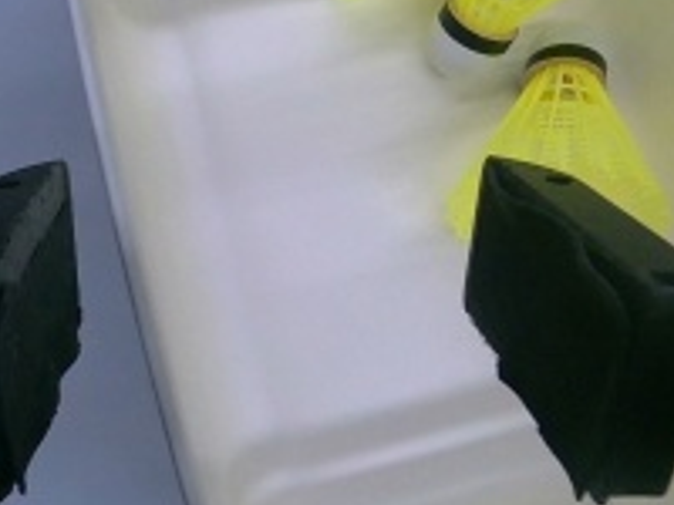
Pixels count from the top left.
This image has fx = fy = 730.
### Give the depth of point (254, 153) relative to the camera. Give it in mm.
Around 258 mm.

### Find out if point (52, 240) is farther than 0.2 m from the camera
Nope.

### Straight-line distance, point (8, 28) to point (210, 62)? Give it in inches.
Around 2.9 in.

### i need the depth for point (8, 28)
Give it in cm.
Around 24.7 cm.

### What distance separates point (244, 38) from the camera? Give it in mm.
Around 260 mm.

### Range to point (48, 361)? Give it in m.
Around 0.088 m.

